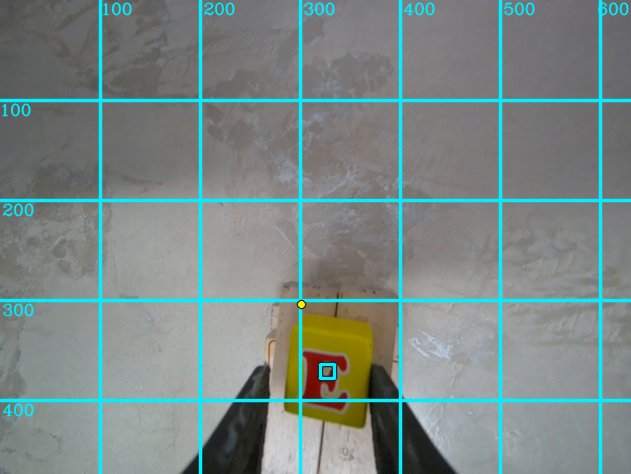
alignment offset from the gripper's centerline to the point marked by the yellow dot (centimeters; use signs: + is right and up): (-1, 1)
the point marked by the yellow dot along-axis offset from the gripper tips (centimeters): 3
